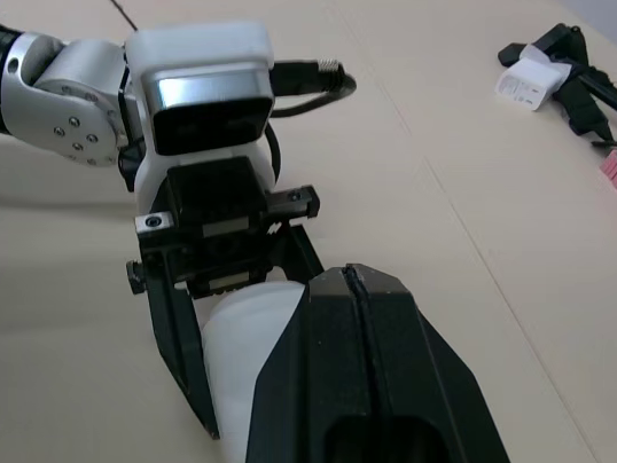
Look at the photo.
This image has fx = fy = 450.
Find out if point 242,25 is farther than 10 cm from the camera
yes
Find out if point 573,96 is farther than 26 cm from the camera
yes
Find out if point 208,34 is farther than 6.4 cm from the camera
yes
Find out if point 273,265 is farther than 30 cm from the camera
no
